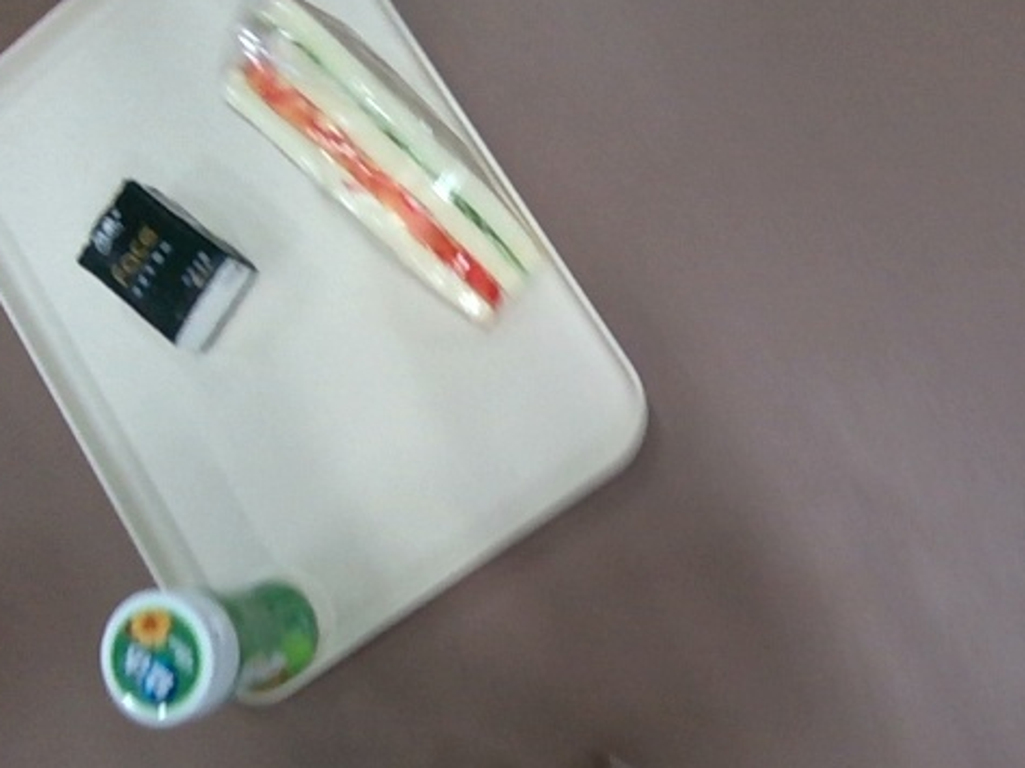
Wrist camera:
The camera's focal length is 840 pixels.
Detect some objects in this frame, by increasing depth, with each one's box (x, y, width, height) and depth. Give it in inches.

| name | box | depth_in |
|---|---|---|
| green bottle white cap | [99, 591, 141, 136] | 13.6 |
| small black box | [78, 180, 177, 170] | 16.2 |

